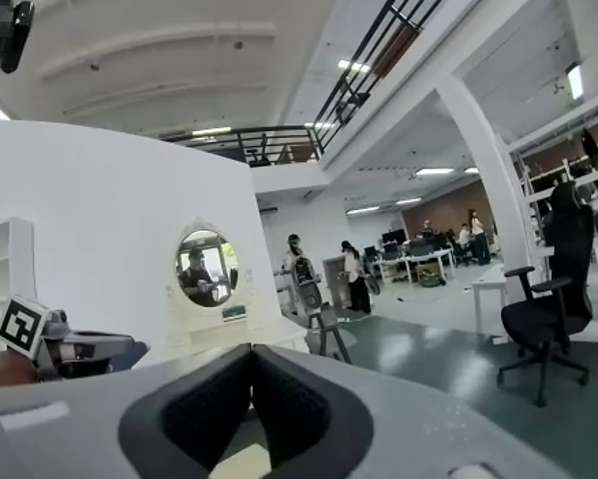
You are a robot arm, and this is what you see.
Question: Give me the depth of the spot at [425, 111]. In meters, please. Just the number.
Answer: 1.852

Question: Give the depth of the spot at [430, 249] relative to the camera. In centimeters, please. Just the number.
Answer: 470.2

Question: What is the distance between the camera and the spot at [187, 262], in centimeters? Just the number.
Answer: 129.0

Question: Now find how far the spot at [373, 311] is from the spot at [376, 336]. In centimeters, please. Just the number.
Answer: 118.9

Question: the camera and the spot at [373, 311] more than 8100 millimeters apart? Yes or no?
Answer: No.

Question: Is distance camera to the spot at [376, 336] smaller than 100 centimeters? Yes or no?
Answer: No.

